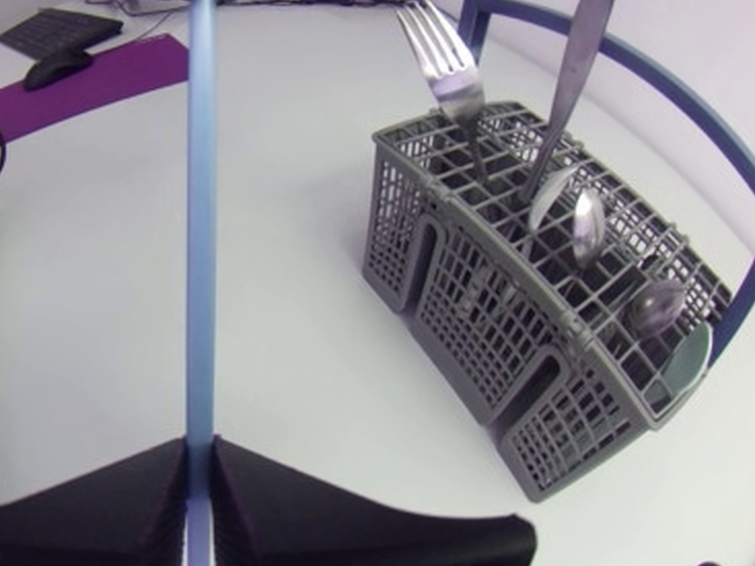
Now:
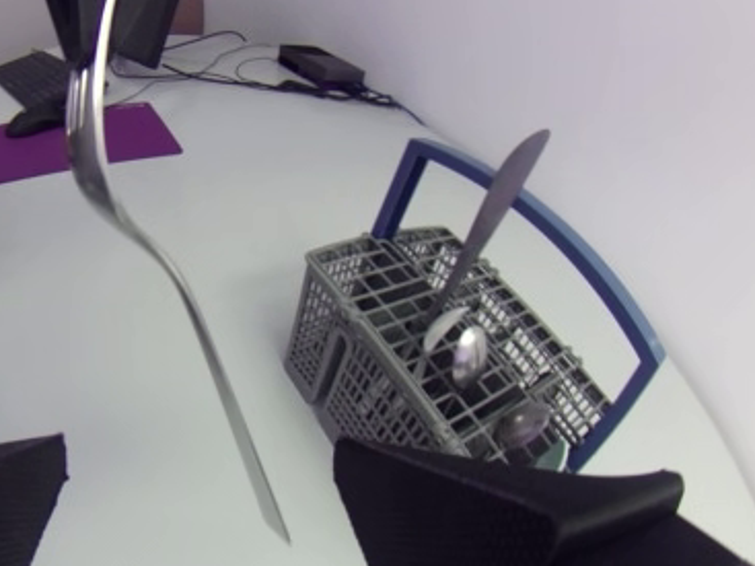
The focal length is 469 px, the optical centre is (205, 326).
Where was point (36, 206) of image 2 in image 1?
[64, 150]
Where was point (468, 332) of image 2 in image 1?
[583, 199]
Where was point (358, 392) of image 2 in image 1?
[458, 289]
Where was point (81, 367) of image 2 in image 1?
[133, 305]
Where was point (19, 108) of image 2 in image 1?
[33, 61]
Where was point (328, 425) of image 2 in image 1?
[423, 335]
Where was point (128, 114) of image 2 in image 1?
[149, 47]
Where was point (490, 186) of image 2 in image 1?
[569, 30]
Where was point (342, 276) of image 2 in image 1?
[419, 154]
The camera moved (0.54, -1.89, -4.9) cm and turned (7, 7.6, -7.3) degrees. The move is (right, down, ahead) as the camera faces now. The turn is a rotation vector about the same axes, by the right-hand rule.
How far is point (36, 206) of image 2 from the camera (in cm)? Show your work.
Same point in image 1: (64, 150)
Lens distortion: too large to triangulate
Depth ≈ 56.2 cm
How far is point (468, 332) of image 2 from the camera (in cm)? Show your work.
Same point in image 1: (583, 199)
Lens distortion: too large to triangulate
Depth ≈ 21.4 cm
